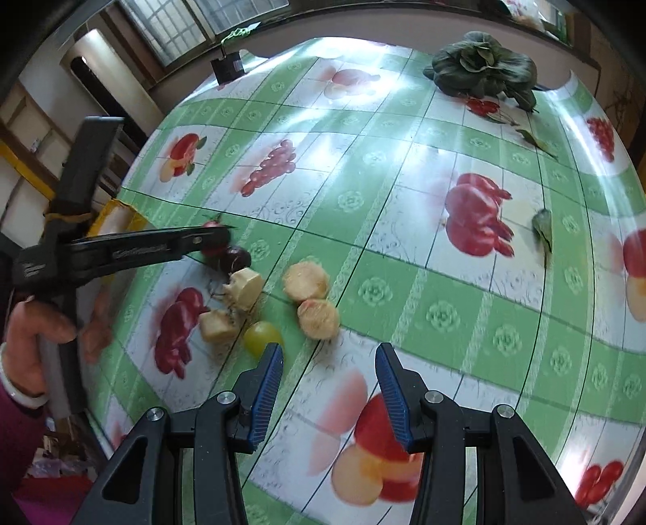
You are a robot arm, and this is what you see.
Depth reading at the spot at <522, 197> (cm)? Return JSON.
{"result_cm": 16.0}
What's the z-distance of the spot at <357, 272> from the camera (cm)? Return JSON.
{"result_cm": 17.5}
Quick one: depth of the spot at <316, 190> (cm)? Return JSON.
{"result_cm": 21.5}
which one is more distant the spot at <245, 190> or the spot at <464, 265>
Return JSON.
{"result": "spot at <245, 190>"}
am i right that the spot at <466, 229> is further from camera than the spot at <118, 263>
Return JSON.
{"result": true}
